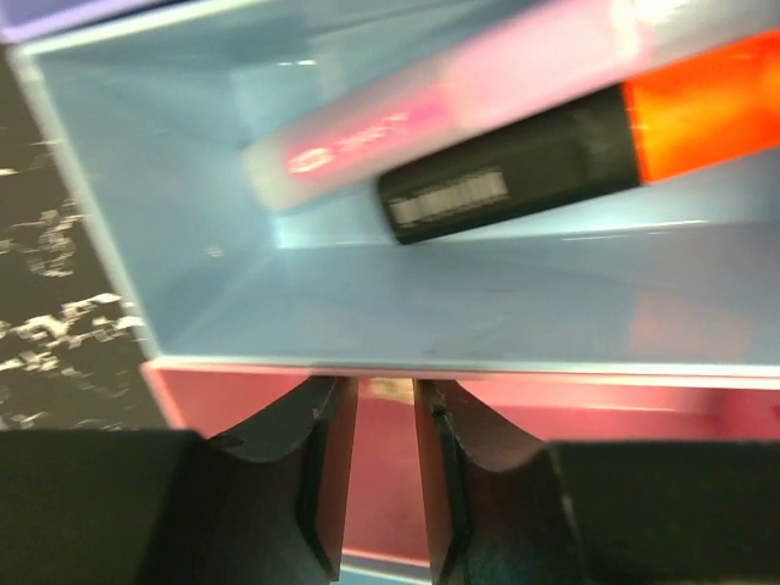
Could you estimate how far the pink marker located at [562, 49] is from the camera, in centimeters?
Answer:
It's 10.9 cm away.
Do we move right or left to line up with the light blue bin located at [653, 279]?
Answer:
The answer is right.
